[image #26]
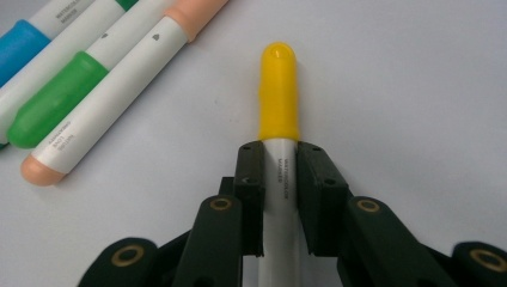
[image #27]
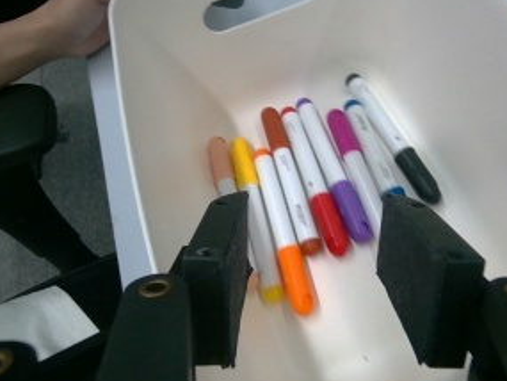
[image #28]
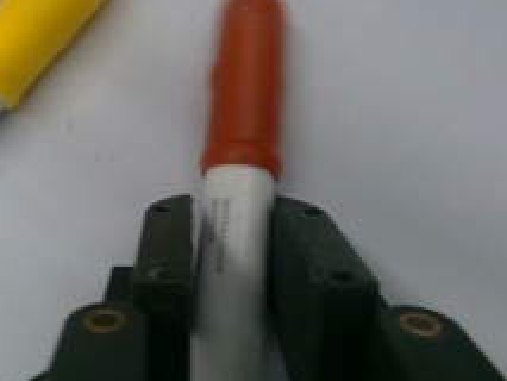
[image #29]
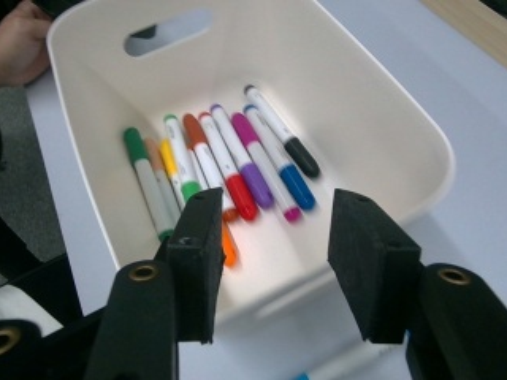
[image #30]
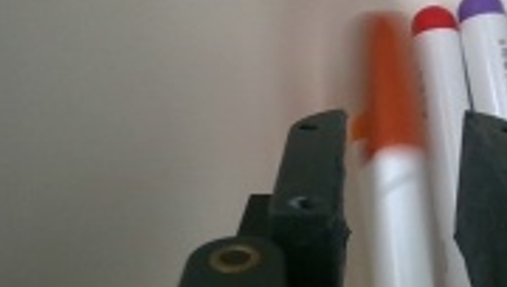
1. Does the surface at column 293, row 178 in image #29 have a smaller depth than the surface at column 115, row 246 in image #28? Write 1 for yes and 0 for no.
0
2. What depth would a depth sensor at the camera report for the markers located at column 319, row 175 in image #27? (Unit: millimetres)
291
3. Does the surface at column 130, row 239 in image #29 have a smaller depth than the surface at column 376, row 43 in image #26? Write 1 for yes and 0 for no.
0
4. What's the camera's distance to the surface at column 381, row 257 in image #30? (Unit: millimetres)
169
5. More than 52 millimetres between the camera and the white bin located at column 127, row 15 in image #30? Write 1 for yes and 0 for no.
1
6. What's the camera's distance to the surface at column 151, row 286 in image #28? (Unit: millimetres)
69
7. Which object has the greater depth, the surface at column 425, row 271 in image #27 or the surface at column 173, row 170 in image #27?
surface at column 173, row 170 in image #27
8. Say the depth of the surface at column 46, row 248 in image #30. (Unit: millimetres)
75
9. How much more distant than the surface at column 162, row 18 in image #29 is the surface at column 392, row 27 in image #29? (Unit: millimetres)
144
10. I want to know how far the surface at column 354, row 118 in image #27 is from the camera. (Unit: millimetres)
304
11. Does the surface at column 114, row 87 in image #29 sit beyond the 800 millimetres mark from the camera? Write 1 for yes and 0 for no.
0
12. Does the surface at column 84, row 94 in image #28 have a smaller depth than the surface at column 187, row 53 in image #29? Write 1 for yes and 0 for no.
1
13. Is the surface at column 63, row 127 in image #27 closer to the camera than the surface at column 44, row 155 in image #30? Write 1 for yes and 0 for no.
0
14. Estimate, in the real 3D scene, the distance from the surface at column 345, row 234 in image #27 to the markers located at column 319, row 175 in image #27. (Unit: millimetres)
51
